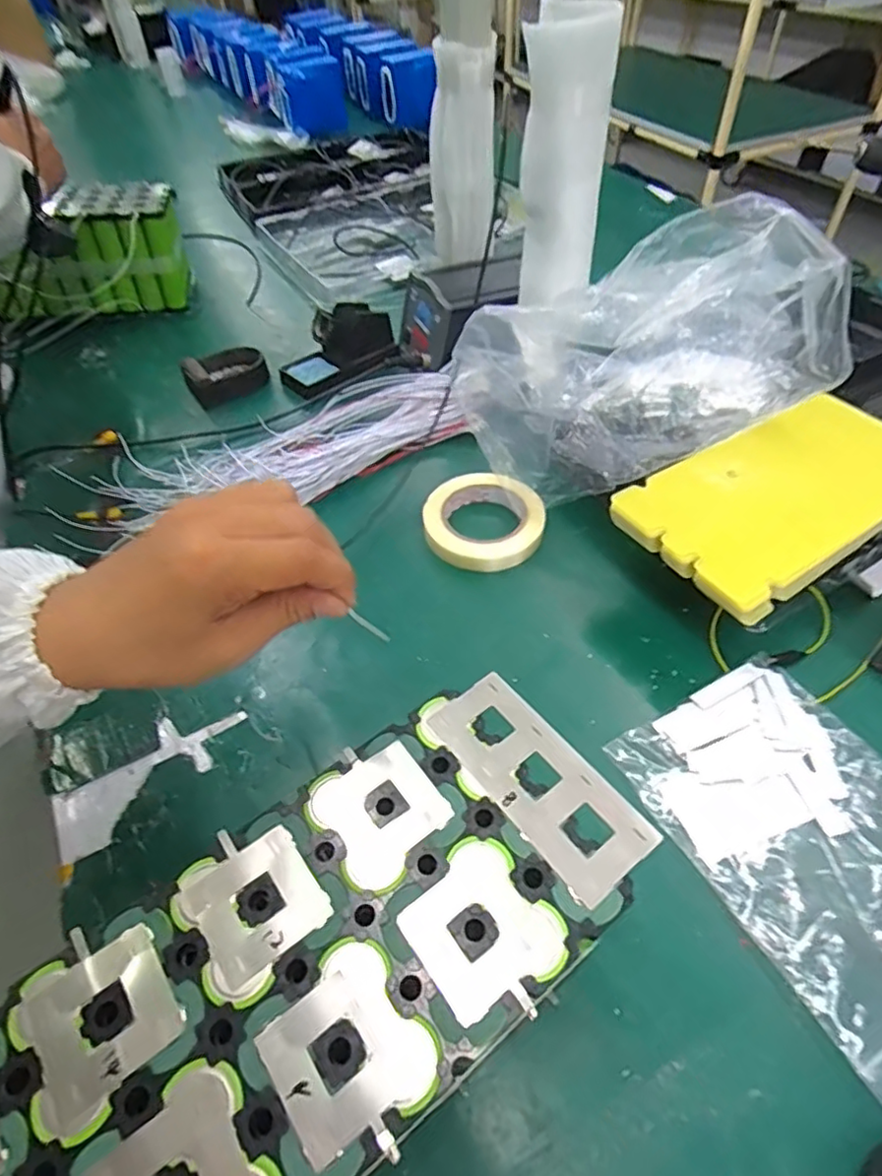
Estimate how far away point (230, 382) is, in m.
0.826
